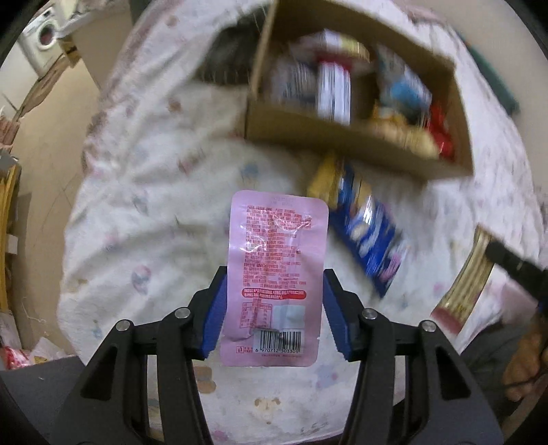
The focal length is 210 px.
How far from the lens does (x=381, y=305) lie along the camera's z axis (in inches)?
7.44

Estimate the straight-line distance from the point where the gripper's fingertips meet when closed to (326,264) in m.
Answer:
0.080

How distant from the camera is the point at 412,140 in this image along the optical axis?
18.5 centimetres

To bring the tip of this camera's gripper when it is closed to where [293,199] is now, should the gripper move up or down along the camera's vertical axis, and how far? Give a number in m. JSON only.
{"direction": "up", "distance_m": 0.047}

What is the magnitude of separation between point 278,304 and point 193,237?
11.0cm

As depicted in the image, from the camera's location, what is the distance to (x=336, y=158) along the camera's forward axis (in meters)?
0.222

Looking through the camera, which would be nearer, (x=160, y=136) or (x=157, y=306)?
(x=157, y=306)

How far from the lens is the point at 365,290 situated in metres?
0.193

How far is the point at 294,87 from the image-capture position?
7.63 inches

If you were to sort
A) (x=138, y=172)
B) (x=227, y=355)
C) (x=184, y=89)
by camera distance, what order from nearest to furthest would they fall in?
(x=227, y=355), (x=138, y=172), (x=184, y=89)

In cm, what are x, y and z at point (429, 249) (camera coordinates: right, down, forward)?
(20.4, 3.9, 22.3)

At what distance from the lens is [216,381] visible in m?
0.141

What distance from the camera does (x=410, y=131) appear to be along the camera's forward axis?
7.54 inches

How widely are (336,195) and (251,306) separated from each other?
0.139 metres

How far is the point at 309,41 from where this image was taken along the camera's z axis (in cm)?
16.4

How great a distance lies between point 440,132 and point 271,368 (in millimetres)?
337

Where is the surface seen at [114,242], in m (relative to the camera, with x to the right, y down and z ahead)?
(-0.154, 0.021, 0.159)

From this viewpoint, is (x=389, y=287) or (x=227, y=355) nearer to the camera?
(x=227, y=355)

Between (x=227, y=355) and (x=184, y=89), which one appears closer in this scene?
(x=227, y=355)

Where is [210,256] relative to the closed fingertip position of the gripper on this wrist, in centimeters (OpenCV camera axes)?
(-5.8, -0.2, 5.0)

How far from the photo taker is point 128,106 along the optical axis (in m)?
0.205

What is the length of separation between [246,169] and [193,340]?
159 mm

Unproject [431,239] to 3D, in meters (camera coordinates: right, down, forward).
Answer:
(0.212, 0.026, 0.229)

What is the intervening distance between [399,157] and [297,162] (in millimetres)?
123

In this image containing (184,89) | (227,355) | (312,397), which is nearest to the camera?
(227,355)

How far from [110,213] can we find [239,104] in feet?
0.631

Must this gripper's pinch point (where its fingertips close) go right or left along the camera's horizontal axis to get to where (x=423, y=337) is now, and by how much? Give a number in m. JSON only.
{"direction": "right", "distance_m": 0.055}
